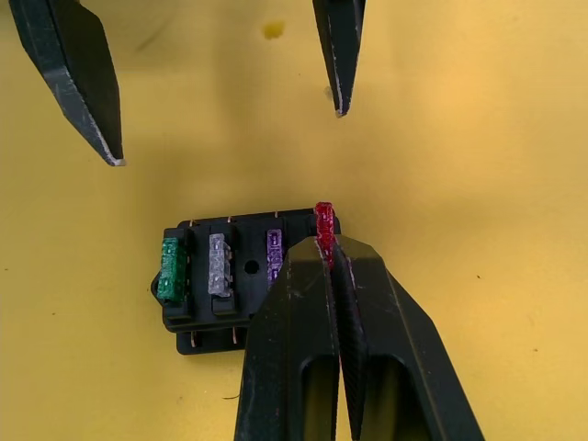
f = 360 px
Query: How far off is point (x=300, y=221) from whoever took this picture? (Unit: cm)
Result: About 13 cm.
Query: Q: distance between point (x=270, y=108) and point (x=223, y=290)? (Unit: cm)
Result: About 9 cm.
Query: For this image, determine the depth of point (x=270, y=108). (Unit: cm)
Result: About 16 cm.
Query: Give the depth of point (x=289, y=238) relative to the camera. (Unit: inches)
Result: About 5 in.
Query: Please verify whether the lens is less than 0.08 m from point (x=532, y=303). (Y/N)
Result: N.
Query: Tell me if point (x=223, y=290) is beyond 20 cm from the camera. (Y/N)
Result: N.
